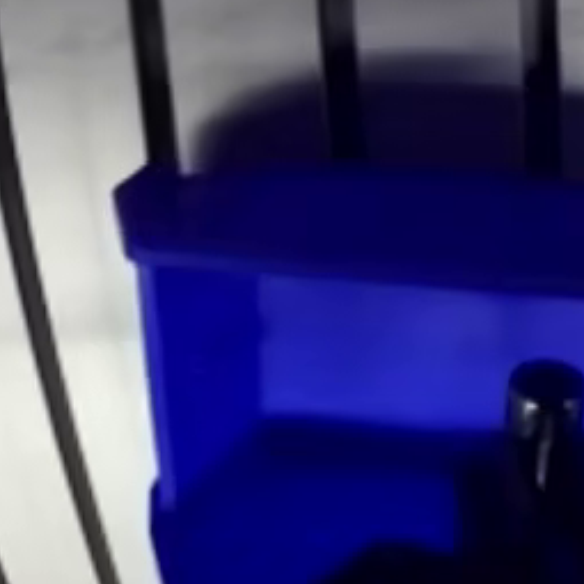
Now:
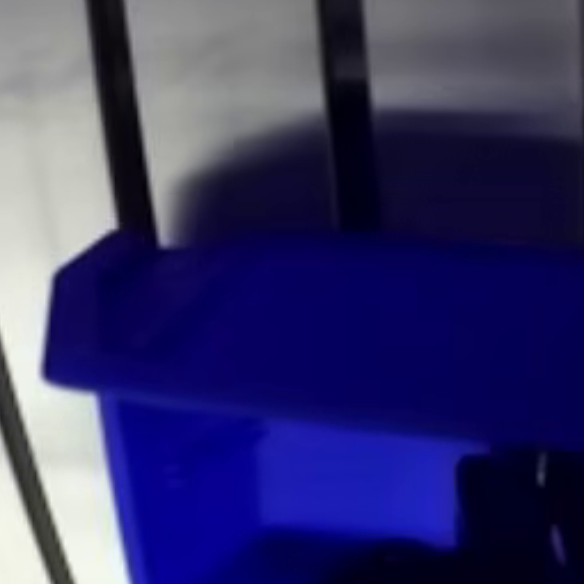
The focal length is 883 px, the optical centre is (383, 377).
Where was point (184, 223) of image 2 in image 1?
[203, 156]
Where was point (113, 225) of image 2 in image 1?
[142, 159]
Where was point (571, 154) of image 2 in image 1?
[513, 101]
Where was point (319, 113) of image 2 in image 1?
[315, 64]
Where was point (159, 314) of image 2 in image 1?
[205, 208]
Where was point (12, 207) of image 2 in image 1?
[54, 145]
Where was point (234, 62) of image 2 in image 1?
[249, 27]
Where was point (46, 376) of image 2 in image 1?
[129, 245]
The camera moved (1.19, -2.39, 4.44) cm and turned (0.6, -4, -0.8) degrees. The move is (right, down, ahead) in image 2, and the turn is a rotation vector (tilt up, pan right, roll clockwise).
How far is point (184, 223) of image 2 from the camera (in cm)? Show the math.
Match in image 1: (203, 156)
Lens distortion: too large to triangulate
Depth by eye ≈ 18.5 cm
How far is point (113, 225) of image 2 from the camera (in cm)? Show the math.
Match in image 1: (142, 159)
Lens distortion: too large to triangulate
Depth by eye ≈ 18.8 cm
